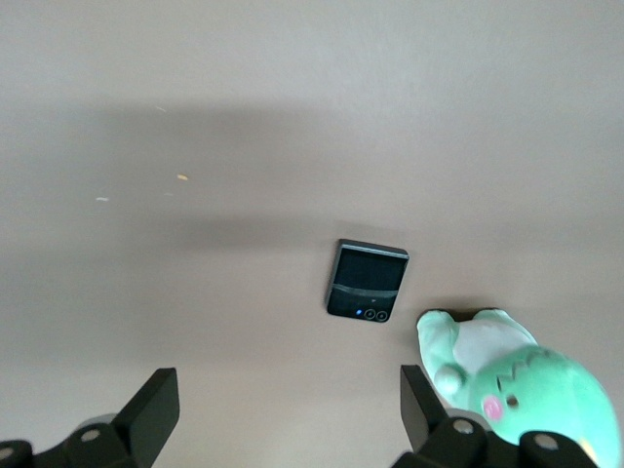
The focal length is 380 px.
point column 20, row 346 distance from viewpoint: 0.415 meters.
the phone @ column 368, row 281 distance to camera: 0.392 meters.
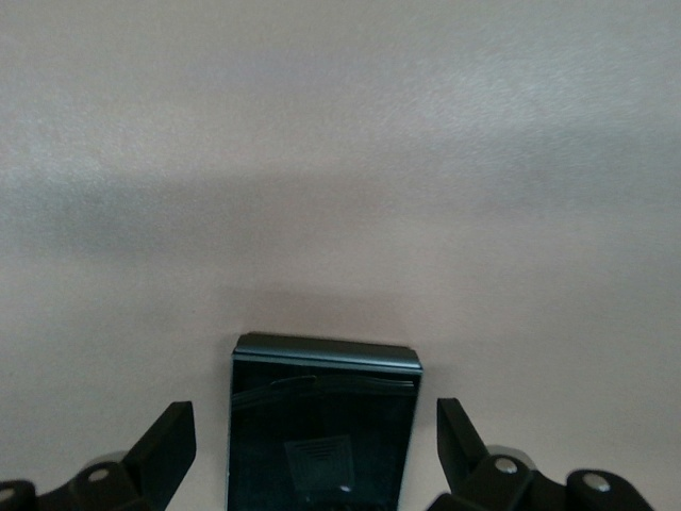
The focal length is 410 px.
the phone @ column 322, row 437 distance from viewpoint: 0.160 meters.
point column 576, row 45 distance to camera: 0.145 meters.
